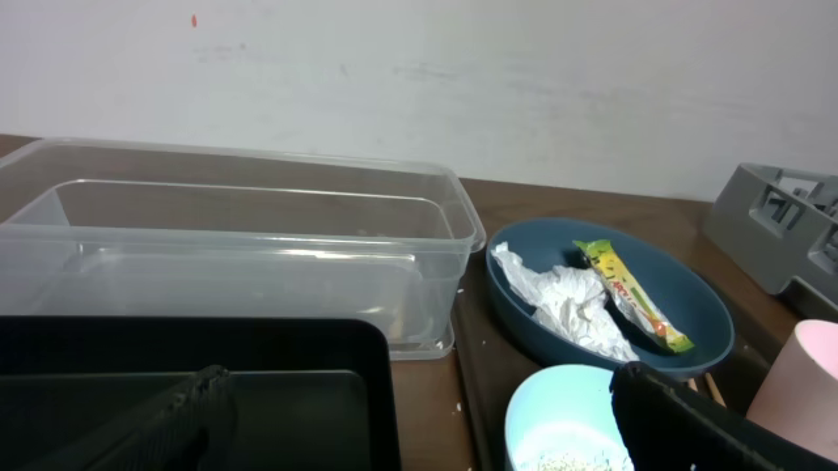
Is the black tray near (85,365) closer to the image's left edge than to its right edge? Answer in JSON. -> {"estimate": "yes"}
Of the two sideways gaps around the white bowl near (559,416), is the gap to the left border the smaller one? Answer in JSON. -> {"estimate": "no"}
